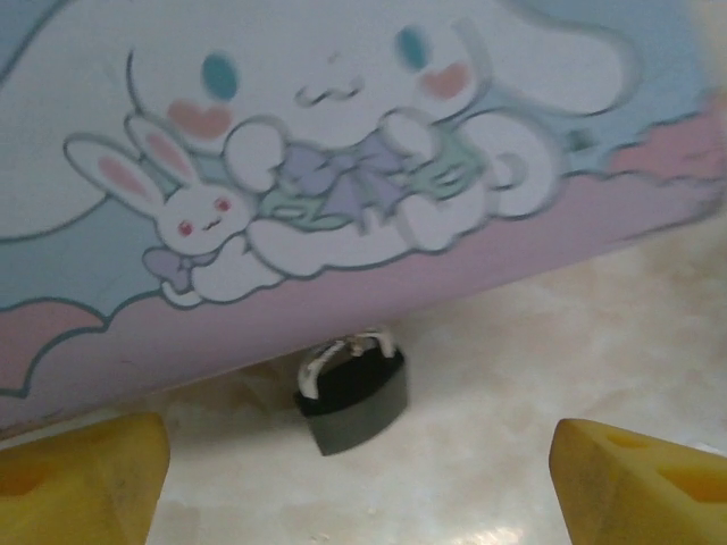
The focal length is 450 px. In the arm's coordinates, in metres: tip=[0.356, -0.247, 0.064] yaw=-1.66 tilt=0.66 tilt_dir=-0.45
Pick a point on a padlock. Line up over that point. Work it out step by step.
Padlock: at (353, 392)
Going straight down, the gripper lands at: (336, 421)
Offset right in the image ~ 0.004 m
Offset up in the image ~ 0.007 m
Image right, in the arm's axes = (cos(yaw), sin(yaw)) = (cos(-1.66), sin(-1.66)) = (-0.089, -0.996)
Image up, in the arm's axes = (-sin(yaw), cos(yaw)) = (0.996, -0.089)
Move = offset right * image right + offset up * image up = 0.004 * (-0.089, -0.996) + 0.007 * (0.996, -0.089) = (0.007, -0.005) m
Goal = tip + move = (0.356, -0.247) + (0.007, -0.005) = (0.363, -0.252) m
Distance to move = sqrt(0.007**2 + (-0.005)**2) = 0.009 m
Already lined up (within 0.02 m)? 0.009 < 0.02, so yes
